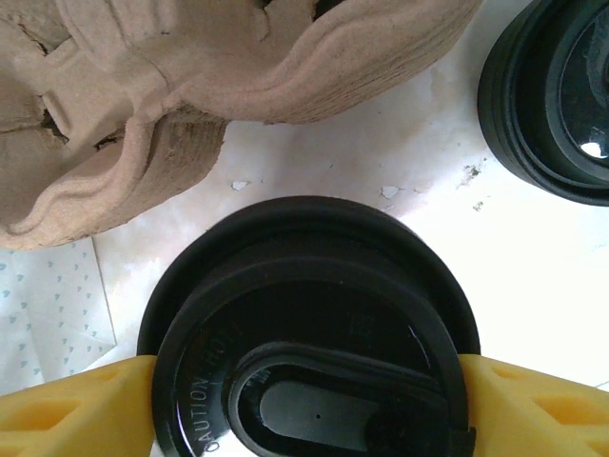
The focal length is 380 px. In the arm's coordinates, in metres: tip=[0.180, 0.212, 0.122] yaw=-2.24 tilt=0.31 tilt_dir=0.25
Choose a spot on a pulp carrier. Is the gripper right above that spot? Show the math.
Pulp carrier: pixel (191, 95)
Going straight down, the gripper lands at: (307, 374)
Error right in the image ≈ -0.038 m
Error up in the image ≈ 0.068 m
Image right, in the arm's axes = (cos(yaw), sin(yaw)) = (cos(-2.24), sin(-2.24)) = (-0.620, -0.784)
Image up, in the arm's axes = (-sin(yaw), cos(yaw)) = (0.784, -0.620)
Move = error right · image right + error up · image up = -0.038 · (-0.620, -0.784) + 0.068 · (0.784, -0.620) = (0.077, -0.012) m
Goal = tip + move = (0.180, 0.212) + (0.077, -0.012) = (0.257, 0.200) m
Distance to move = √(0.077² + (-0.012)²) = 0.078 m
Lined up (within 0.02 m)? 0.078 ≥ 0.02, so no
